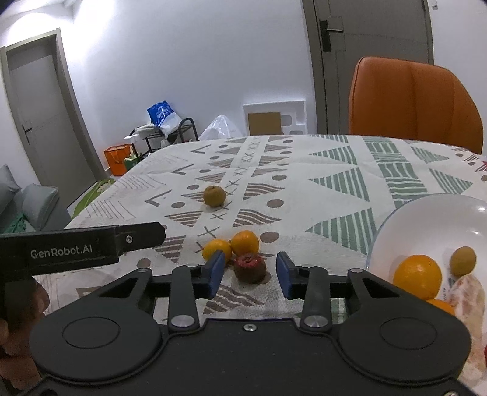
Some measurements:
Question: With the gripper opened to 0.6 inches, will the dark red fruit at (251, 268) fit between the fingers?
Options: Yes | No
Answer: No

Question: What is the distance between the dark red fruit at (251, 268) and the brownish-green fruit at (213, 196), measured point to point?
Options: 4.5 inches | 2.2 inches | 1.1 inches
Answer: 4.5 inches

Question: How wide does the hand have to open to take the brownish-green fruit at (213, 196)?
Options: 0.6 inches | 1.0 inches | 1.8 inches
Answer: 1.0 inches

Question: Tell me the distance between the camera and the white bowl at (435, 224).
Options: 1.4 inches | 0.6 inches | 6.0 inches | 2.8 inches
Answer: 6.0 inches

